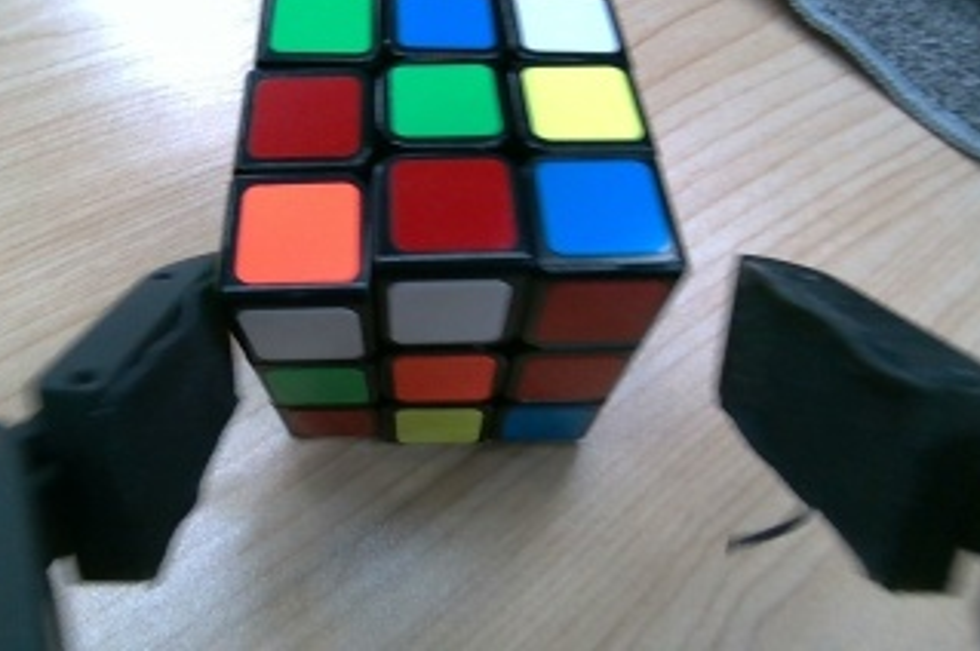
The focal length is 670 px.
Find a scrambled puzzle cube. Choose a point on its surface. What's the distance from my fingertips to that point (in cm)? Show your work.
Where the fingertips would meet: at (471, 294), depth ≈ 11.2 cm
Scrambled puzzle cube: at (453, 262), depth ≈ 8.0 cm
Forward = object depth − fingertip depth = 8.0 − 11.2 = -3.2 cm
Right of the fingertips ≈ -0.5 cm
Down from the fingertips ≈ -0.4 cm
Distance = √(forward² + right² + down²) = √((-3.2)² + (-0.5)² + (-0.4)²) = 3.3 cm
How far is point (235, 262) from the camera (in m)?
0.074
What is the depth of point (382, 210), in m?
0.074
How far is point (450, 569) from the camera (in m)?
0.114
